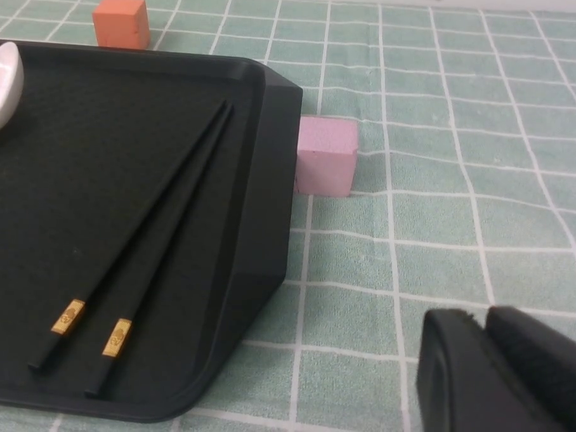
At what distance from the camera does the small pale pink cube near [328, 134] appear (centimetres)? 32.3cm
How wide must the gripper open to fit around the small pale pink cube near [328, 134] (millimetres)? 32mm
